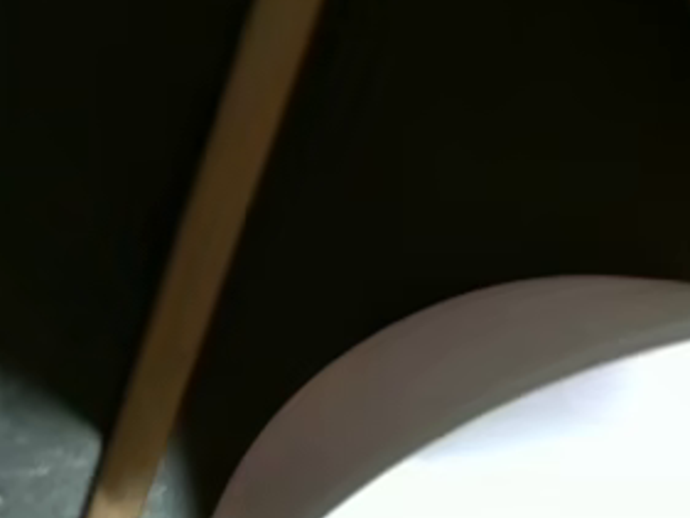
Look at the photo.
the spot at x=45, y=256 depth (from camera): 0.099 m
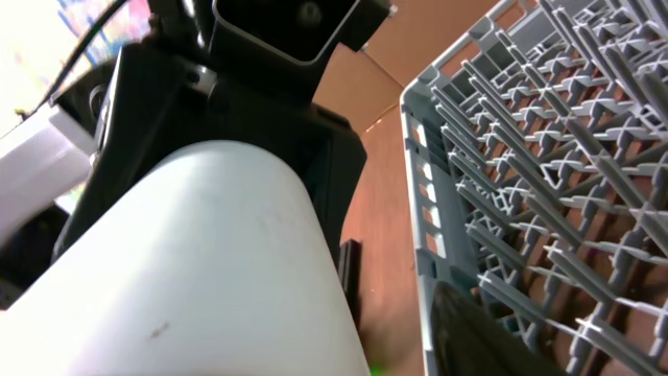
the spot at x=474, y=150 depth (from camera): 0.430 m
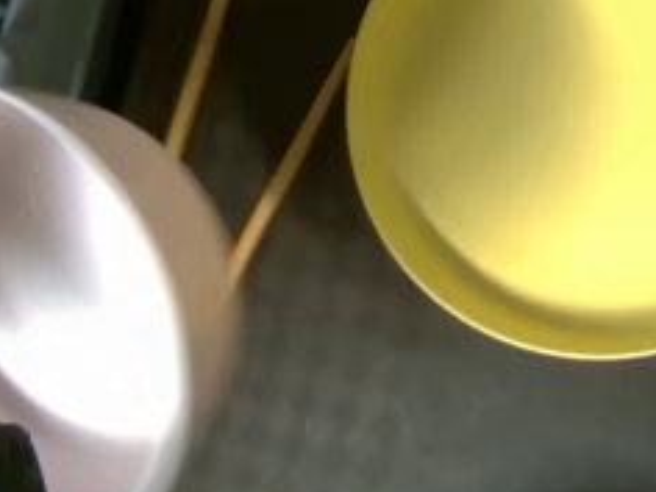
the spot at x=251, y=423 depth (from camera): 0.373 m
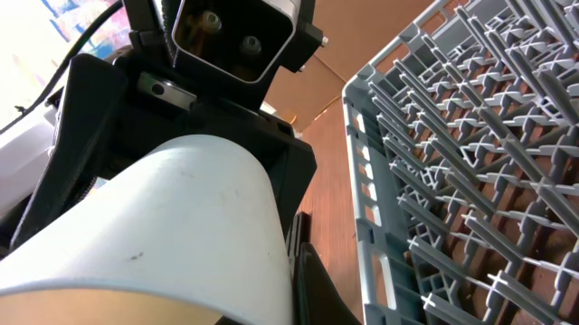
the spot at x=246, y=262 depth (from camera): 0.070 m
